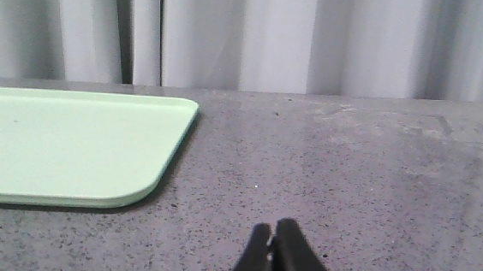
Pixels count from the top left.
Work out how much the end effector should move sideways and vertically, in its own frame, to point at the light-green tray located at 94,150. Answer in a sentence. Move 17.8 centimetres to the left and 8.6 centimetres down.
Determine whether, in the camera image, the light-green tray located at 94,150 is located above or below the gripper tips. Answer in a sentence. The light-green tray located at 94,150 appears above the gripper tips in the camera image.
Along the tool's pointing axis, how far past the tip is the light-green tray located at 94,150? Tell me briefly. Estimated 28.5 centimetres.
